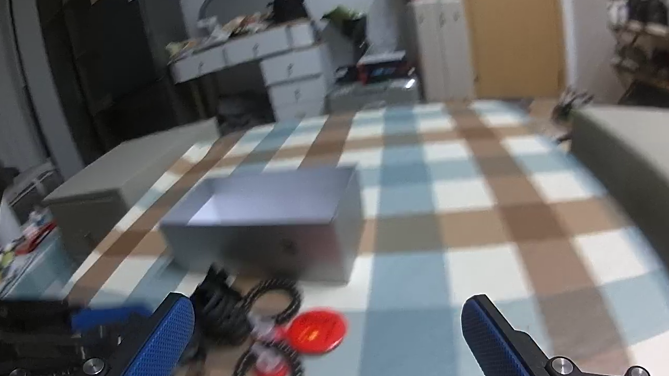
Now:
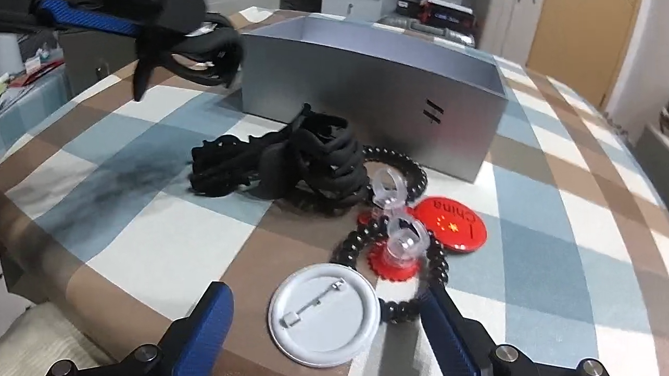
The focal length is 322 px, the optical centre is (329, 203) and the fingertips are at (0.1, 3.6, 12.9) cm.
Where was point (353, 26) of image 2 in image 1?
[245, 174]
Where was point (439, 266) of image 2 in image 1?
[296, 370]
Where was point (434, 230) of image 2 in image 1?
[296, 343]
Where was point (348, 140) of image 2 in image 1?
[218, 299]
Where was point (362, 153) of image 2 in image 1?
[242, 297]
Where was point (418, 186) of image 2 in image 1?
[293, 307]
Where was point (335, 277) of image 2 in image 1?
out of view
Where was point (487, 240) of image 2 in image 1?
[346, 335]
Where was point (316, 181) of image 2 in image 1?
[209, 332]
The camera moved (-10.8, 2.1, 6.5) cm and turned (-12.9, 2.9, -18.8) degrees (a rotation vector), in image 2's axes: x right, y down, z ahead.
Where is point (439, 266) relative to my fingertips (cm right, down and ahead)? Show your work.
In image 1: (296, 370)
Lens distortion: too large to triangulate
Depth: about 13.8 cm
Right of the camera: about 5.0 cm
Down from the camera: about 2.9 cm
From the fingertips = (right, down, depth) - fingertips = (5.0, 2.9, 13.8) - (0.1, 3.6, 12.9) = (4.9, -0.7, 0.9) cm
Between the fingers? maybe
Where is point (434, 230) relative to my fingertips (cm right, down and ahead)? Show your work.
In image 1: (296, 343)
Lens distortion: small
With the camera's turn undone = (296, 343) rotated by (12.9, -2.9, 18.8) degrees = (252, 246)
Parallax in x = 252 - 434 = -182 px
Pixels from centre = 252 - 329 = -77 px
Depth = (focal length * move right - pixels from centre * move ahead) / parallax = (322 * (-10.8) - (-77) * 6.5) / (-182) = (-3477.6 - (-500.5)) / (-182) = -2977.1 / (-182) = 16.4 cm
Right of the camera: about 5.6 cm
Down from the camera: about 1.4 cm
From the fingertips = (right, down, depth) - fingertips = (5.6, 1.4, 16.4) - (0.1, 3.6, 12.9) = (5.5, -2.2, 3.5) cm
Between the fingers? no
